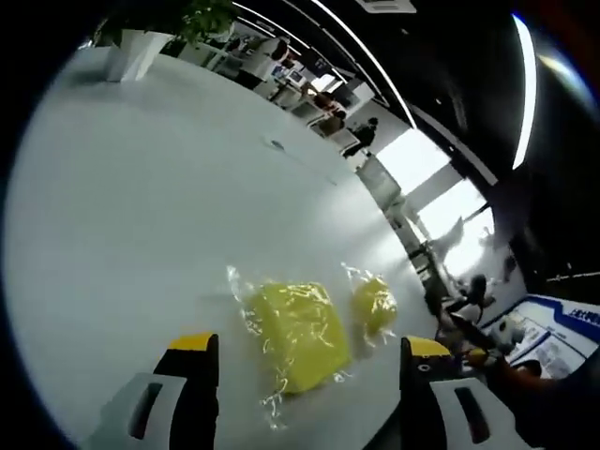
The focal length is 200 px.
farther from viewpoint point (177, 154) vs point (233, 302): point (177, 154)
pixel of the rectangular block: (295, 333)
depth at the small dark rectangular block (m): no small dark rectangular block in this image
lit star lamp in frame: N
